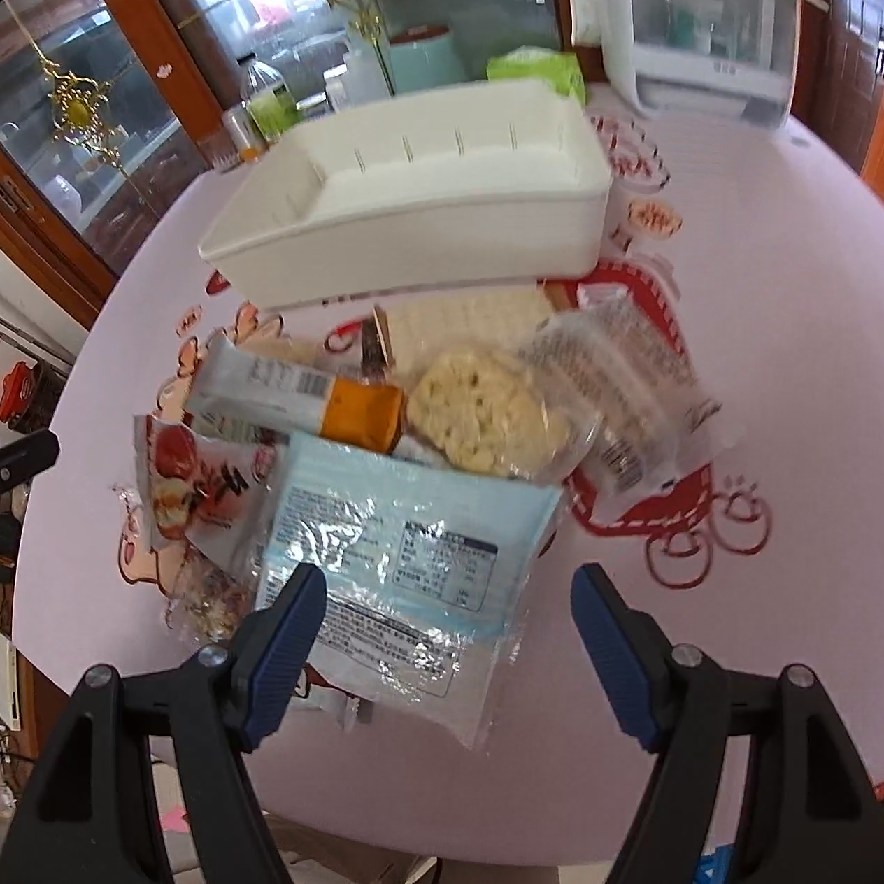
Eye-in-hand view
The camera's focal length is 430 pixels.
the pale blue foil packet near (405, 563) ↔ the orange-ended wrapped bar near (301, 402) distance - 10.8 centimeters.
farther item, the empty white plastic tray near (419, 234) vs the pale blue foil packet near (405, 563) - The empty white plastic tray.
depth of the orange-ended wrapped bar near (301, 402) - 22.6 centimeters.
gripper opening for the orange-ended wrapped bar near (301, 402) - 3.7 centimeters.
